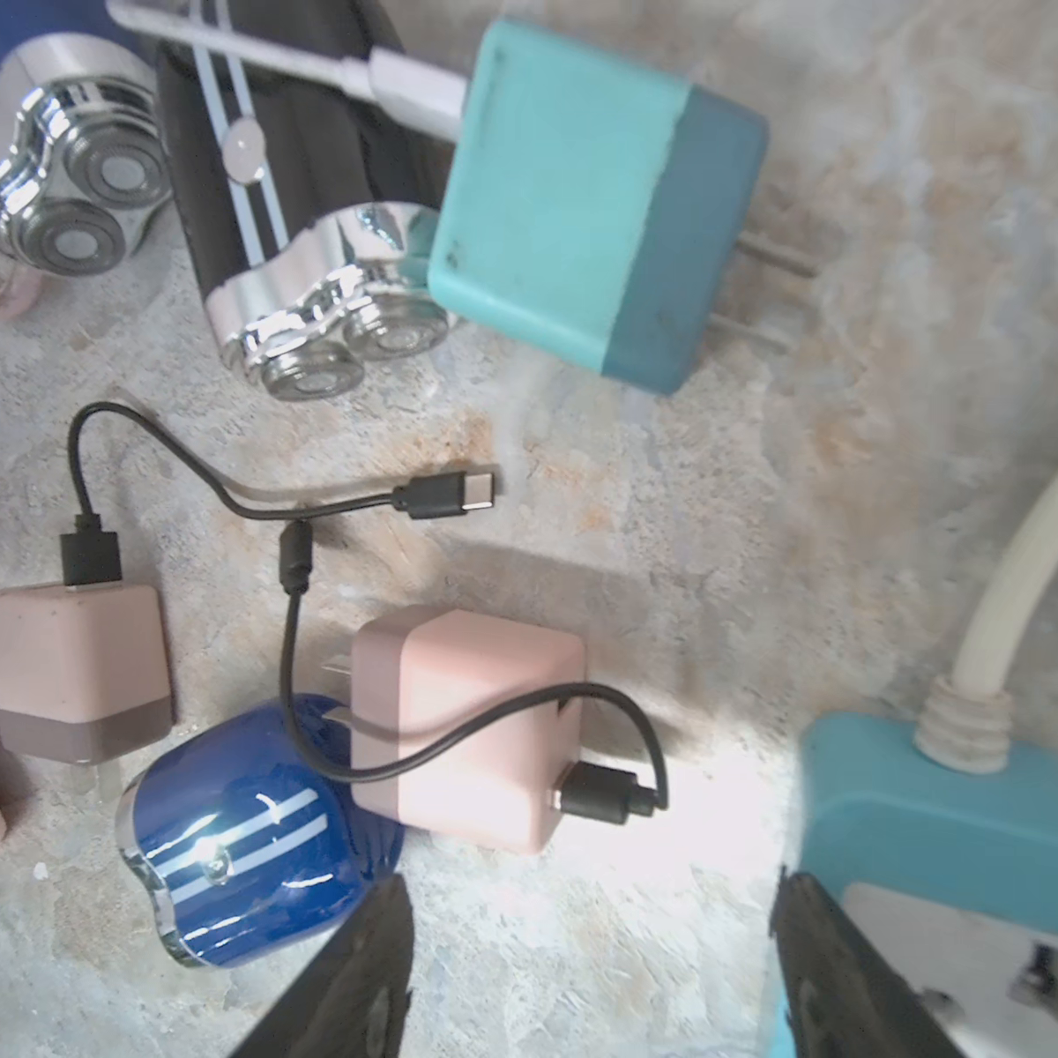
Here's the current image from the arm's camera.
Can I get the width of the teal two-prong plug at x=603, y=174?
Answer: 45mm
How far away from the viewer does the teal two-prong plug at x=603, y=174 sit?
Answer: 90mm
